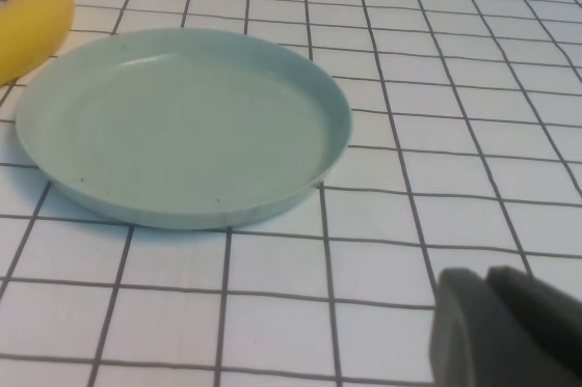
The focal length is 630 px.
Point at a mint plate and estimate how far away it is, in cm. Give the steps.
Pixel: (182, 123)
Edge pixels: (15, 123), (349, 134)
Size in pixels = sqrt((349 - 15)^2 + (134 - 123)^2) = 334 px
Actual size: about 18.7 cm
Distance from the camera = focal length * actual size / size in pixels = 630 * 18.7 / 334 = 35.3 cm
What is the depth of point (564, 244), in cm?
32.8
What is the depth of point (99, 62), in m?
0.412
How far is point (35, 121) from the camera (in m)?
0.363
